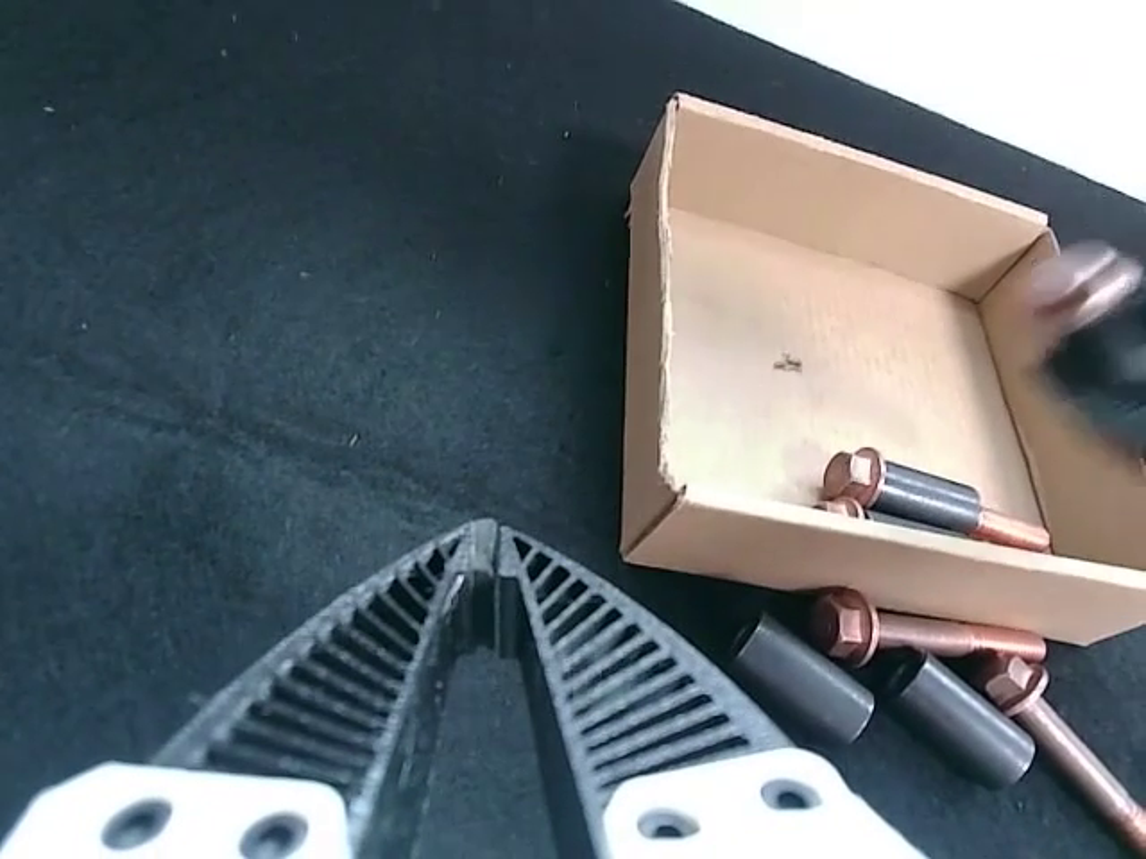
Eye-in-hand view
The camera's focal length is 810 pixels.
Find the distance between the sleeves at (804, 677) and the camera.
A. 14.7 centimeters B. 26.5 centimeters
B.
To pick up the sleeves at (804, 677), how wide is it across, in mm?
22 millimeters
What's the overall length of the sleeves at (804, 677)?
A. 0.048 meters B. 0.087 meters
A.
